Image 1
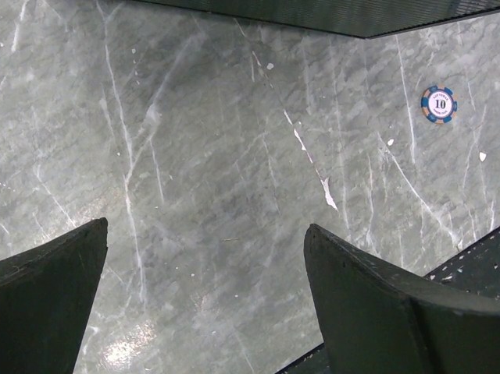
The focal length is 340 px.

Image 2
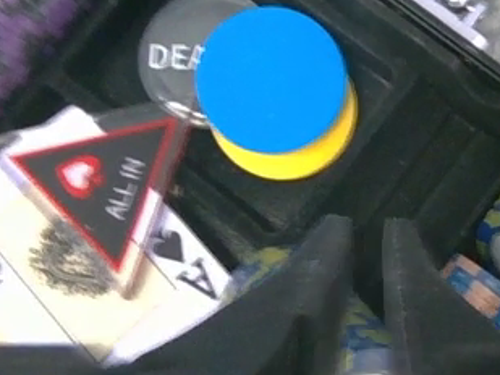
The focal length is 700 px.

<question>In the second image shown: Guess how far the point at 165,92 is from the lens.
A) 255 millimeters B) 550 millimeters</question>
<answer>A)</answer>
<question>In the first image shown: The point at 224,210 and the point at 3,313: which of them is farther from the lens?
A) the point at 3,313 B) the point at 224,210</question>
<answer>B)</answer>
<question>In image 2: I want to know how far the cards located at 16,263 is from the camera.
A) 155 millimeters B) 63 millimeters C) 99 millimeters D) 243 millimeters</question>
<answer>D)</answer>
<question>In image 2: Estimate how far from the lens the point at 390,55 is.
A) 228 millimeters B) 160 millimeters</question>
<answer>A)</answer>
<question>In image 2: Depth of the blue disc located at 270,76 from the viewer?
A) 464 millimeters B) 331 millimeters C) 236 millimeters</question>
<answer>C)</answer>
